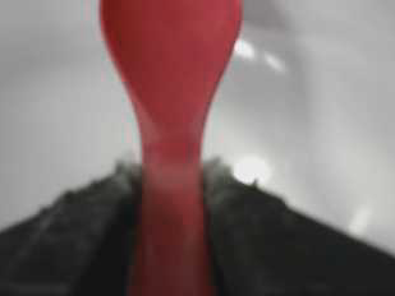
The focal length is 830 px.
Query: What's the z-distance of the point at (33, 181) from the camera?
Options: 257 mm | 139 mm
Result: 257 mm
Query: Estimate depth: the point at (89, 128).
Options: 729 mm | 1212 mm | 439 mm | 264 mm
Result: 264 mm
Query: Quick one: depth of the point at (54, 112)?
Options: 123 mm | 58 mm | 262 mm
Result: 262 mm
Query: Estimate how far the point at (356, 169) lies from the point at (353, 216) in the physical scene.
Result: 14 mm
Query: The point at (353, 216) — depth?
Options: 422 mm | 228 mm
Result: 228 mm
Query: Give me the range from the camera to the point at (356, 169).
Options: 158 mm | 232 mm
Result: 232 mm
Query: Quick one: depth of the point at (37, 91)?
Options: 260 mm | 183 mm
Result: 260 mm
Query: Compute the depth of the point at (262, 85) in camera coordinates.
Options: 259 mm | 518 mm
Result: 259 mm
